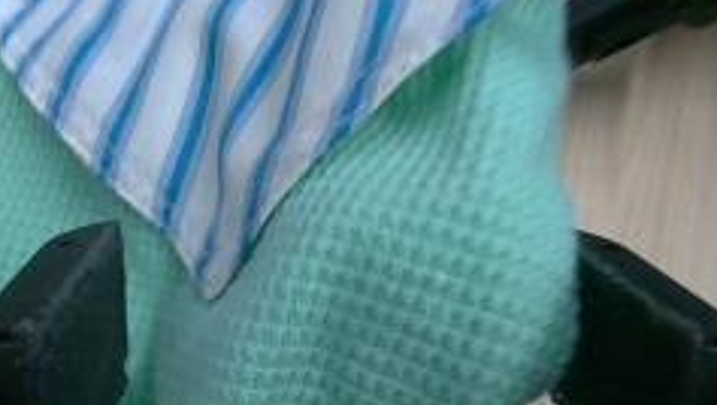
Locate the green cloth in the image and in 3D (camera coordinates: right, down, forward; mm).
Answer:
(355, 394), at (-1, 25, 84)

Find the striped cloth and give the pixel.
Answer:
(310,31)

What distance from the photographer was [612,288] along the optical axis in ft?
0.28

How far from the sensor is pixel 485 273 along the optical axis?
3.15 inches

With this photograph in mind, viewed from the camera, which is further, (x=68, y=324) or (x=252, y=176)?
(x=252, y=176)

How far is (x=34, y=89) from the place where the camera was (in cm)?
14.1

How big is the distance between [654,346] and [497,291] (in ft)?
0.06

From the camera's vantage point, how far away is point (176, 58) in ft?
0.50

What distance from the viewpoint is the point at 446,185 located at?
0.277 ft

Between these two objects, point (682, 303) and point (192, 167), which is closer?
point (682, 303)

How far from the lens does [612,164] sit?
7.99 inches

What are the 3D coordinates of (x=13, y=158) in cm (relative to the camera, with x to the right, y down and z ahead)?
(-7.4, -1.0, 13.3)

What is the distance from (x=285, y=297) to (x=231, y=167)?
0.131 feet

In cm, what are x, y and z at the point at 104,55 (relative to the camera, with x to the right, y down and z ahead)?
(-6.1, -3.5, 15.1)

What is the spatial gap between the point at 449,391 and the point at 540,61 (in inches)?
2.34

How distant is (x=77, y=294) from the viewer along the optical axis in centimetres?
7.6

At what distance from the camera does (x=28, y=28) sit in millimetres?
153

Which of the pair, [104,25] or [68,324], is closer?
[68,324]
